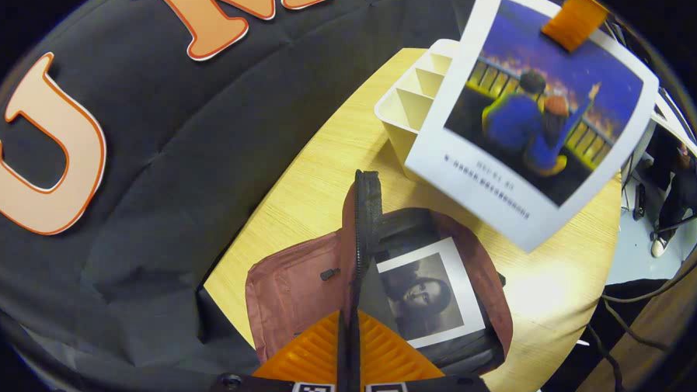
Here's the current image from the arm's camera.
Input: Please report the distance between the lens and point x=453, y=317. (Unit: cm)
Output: around 30.4 centimetres
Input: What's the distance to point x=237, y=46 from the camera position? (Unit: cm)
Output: around 32.6 centimetres
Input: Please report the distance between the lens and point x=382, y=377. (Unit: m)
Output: around 0.069 metres
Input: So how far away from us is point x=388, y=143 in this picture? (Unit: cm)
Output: around 58.0 centimetres
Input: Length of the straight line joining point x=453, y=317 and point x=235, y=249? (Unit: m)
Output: around 0.516 metres
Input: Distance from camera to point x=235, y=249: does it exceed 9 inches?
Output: yes
